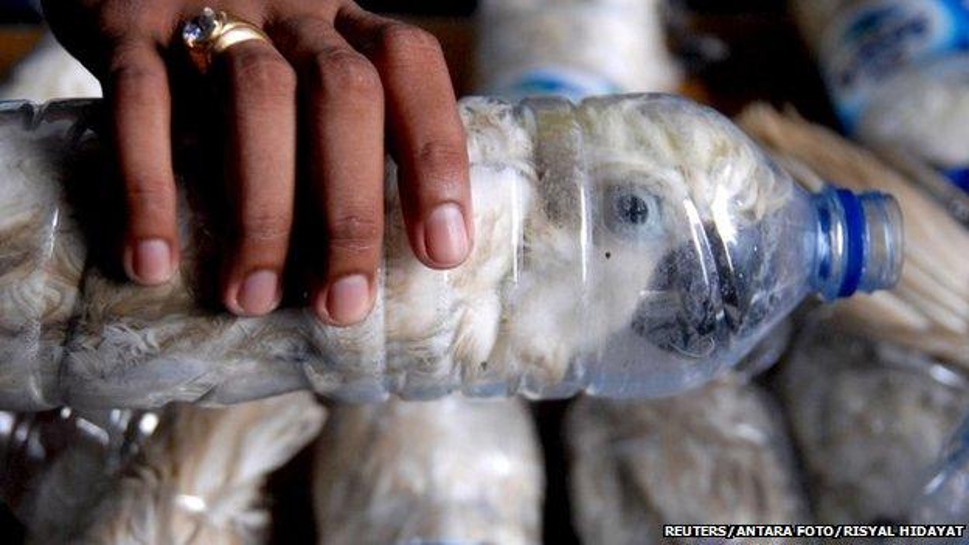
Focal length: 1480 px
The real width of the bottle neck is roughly 30 mm.
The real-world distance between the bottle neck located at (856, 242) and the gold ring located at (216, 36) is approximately 192 mm.
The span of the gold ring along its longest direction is 20 mm.
